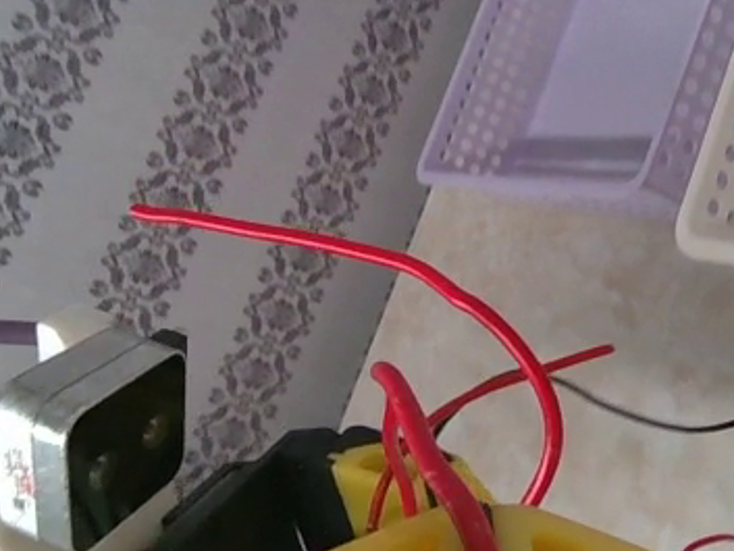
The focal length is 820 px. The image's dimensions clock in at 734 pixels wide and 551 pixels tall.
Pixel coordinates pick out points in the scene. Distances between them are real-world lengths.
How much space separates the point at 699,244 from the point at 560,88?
0.317 metres

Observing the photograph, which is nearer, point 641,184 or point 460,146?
point 641,184

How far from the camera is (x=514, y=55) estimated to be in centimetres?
65.5

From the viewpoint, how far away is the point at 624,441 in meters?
0.471

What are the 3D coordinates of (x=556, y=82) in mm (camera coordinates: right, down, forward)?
(157, -160, 658)

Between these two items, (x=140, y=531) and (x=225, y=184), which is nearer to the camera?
(x=140, y=531)

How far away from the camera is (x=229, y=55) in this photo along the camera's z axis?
2.479 ft

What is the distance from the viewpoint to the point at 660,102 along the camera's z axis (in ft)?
1.775

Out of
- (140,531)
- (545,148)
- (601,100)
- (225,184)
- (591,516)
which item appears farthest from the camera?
(225,184)

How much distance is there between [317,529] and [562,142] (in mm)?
425

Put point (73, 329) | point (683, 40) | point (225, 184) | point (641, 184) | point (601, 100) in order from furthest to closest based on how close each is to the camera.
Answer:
point (225, 184) → point (601, 100) → point (683, 40) → point (641, 184) → point (73, 329)

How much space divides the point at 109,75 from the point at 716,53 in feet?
1.653

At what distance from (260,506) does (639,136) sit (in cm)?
39.4

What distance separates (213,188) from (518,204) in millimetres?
285

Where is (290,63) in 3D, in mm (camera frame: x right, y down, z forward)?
(-71, -200, 780)

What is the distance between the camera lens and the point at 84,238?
0.727m

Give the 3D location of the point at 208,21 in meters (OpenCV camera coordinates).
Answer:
(-0.139, -0.226, 0.744)

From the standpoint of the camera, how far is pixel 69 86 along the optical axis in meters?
0.705

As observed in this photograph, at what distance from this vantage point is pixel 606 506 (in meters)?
0.468

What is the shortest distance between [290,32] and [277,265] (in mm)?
220

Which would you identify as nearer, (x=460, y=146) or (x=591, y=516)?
(x=591, y=516)

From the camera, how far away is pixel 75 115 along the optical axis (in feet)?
2.330

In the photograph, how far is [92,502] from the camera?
0.210 metres
